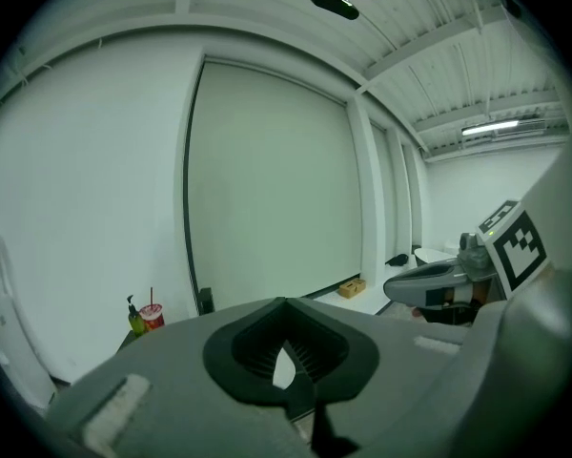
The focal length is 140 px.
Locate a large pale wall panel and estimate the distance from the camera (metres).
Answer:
[272, 187], 0.934 metres

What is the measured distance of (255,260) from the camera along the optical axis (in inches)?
35.58

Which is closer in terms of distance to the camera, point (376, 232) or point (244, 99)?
point (244, 99)

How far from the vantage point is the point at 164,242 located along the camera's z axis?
0.49m

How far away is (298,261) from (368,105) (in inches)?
79.18

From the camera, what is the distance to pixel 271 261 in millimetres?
954

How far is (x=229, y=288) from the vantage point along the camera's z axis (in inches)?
32.79

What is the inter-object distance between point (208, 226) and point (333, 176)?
104.7 cm

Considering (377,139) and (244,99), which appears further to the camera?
(377,139)

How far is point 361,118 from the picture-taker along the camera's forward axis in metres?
1.21

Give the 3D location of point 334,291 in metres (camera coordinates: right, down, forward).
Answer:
(0.457, 0.590, 1.262)

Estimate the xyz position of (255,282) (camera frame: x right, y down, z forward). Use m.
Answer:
(-0.198, 0.361, 0.910)

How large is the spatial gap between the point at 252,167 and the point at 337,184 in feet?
2.44

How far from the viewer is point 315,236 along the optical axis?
1.10 meters

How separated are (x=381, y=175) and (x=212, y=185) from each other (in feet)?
6.27

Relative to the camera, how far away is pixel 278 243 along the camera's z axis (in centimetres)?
97.4

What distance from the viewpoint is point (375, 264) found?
1270mm

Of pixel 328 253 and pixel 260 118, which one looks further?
pixel 328 253
